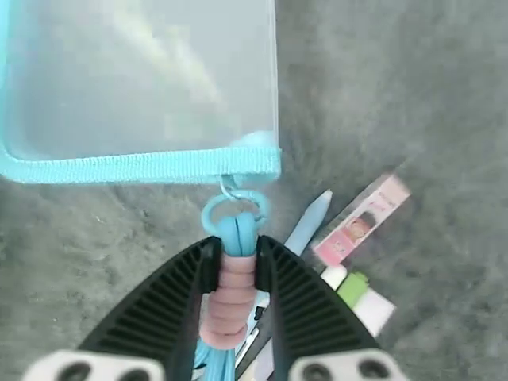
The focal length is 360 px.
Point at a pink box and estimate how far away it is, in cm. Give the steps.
Position in the image: (385, 194)
Opposite edges: (318, 257), (401, 181)
Apparent span = sqrt((401 - 318)**2 + (257 - 181)**2) = 113 px
True span ~ 6.3 cm
Distance = focal length * true span / apparent span = 360 * 6.3 / 113 = 20.1 cm
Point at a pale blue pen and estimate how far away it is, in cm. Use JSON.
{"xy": [313, 217], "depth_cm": 20.4}
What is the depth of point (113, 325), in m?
0.08
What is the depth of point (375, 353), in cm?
7.7
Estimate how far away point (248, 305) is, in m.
0.13
